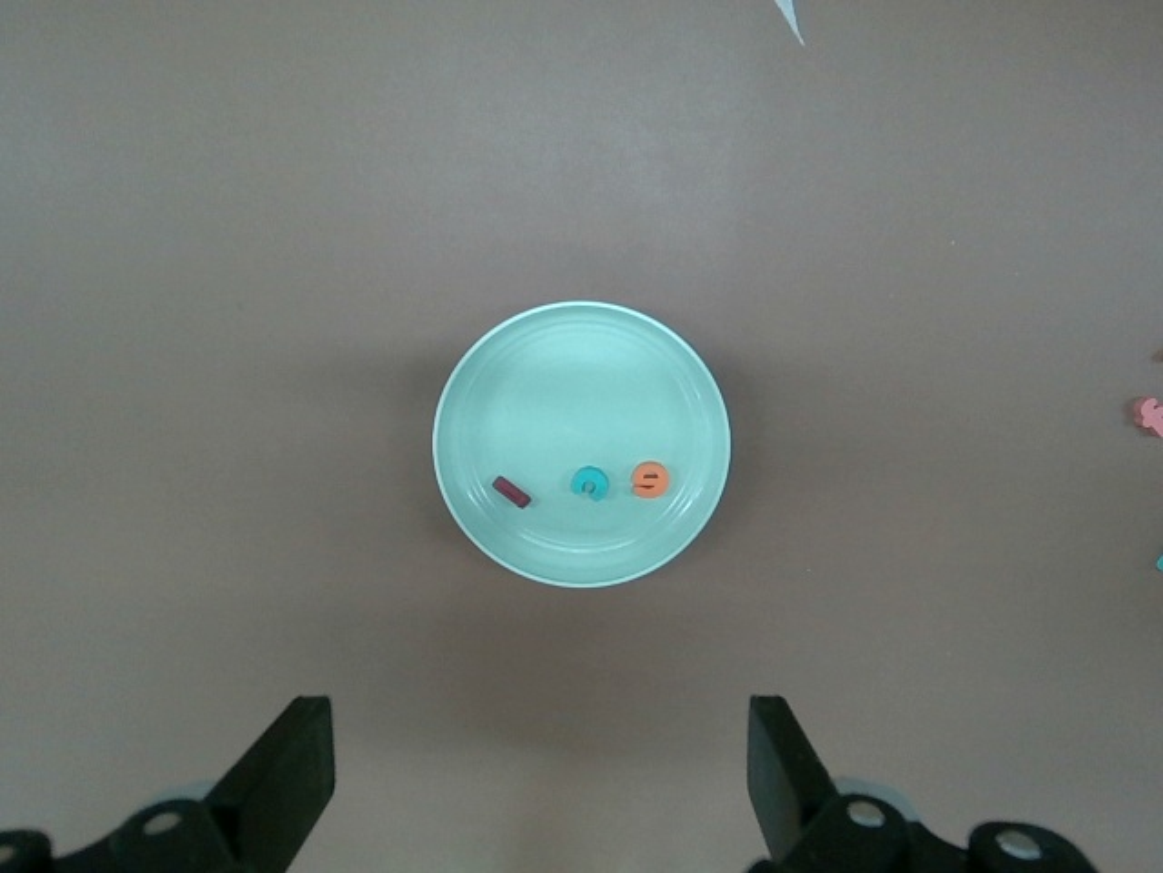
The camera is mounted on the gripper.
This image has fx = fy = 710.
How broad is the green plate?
Approximately 0.196 metres.

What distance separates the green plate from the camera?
0.478 metres.

